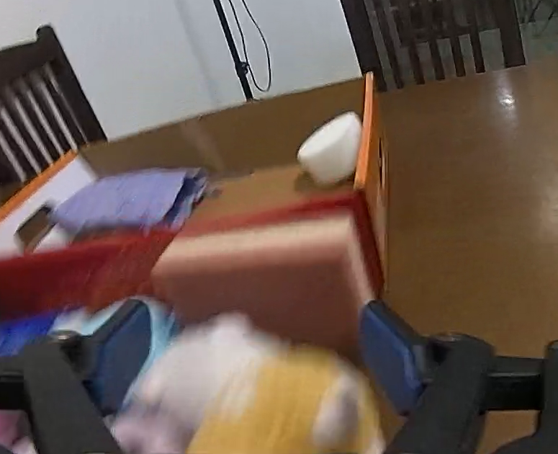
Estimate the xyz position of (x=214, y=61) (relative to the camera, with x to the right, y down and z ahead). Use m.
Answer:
(-0.246, -0.636, 1.989)

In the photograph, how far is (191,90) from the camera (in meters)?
1.92

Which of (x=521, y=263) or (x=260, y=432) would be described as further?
(x=521, y=263)

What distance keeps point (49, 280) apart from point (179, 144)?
0.23 metres

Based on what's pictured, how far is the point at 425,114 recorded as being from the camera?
0.53m

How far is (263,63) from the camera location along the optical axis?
6.345 ft

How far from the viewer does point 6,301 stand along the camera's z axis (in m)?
0.37

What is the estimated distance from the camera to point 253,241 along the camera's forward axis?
0.843 ft

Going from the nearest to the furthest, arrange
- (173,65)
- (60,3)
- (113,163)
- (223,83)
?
1. (113,163)
2. (60,3)
3. (173,65)
4. (223,83)

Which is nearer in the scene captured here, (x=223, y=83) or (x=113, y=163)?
(x=113, y=163)

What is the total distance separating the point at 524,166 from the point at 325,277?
8.79 inches

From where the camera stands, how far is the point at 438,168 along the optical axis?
0.42 m

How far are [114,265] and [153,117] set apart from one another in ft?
4.60

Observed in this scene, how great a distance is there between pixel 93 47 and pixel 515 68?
118.2 centimetres

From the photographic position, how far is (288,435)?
17.0 cm

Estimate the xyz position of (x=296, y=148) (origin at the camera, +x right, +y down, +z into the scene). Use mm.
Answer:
(16, -74, 502)

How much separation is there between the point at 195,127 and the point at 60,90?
80.1cm

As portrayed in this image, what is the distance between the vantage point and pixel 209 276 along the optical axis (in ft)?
0.85

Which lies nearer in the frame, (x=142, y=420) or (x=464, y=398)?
(x=464, y=398)

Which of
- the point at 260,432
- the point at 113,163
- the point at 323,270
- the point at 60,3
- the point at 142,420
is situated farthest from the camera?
the point at 60,3

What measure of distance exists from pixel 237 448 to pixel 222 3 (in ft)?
6.16

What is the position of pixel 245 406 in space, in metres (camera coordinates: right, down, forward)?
(-0.011, 0.064, 0.183)

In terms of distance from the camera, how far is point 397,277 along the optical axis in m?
0.32
